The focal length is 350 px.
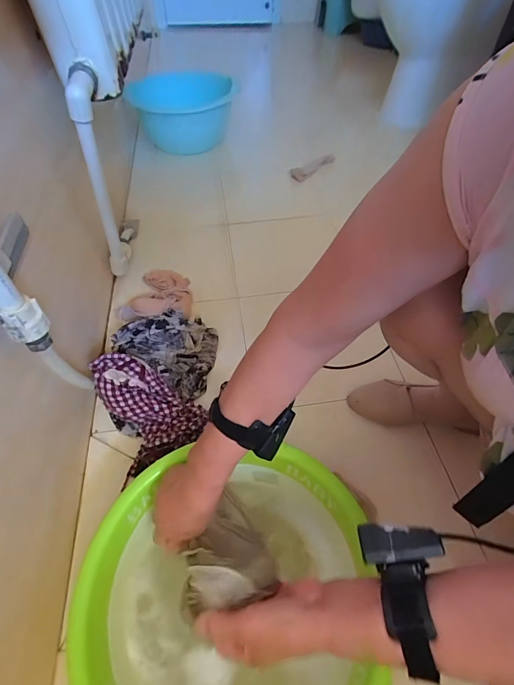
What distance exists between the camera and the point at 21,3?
0.53 meters

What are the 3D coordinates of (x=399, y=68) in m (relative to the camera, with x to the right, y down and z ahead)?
(0.508, -0.980, 1.259)

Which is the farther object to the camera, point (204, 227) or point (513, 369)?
point (204, 227)

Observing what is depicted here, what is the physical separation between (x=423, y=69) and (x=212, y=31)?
1.64 metres

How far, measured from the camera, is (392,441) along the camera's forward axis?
599 millimetres

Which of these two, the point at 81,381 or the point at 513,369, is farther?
the point at 81,381

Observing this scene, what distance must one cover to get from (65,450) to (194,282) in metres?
0.47

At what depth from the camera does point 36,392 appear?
498mm

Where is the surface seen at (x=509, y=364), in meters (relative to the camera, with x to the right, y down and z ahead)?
(0.183, 0.016, 0.256)

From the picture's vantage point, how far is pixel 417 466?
57.1cm

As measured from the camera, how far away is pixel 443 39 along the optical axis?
1183mm

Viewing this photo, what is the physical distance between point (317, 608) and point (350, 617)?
2.8 cm

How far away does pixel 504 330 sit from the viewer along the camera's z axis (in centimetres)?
24.5

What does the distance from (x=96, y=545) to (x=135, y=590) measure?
0.10 meters

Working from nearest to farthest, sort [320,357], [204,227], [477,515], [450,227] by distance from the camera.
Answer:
[450,227] → [320,357] → [477,515] → [204,227]

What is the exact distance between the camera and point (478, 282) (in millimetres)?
243

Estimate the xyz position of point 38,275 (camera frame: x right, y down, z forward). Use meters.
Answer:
(-0.324, -0.100, 0.522)

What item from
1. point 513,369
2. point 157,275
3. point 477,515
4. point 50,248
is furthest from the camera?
point 157,275

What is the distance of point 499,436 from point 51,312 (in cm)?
64.4

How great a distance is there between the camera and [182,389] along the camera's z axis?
0.66 meters

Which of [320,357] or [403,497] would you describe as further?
[403,497]

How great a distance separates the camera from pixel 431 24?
1136 millimetres

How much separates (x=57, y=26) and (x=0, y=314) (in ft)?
1.61
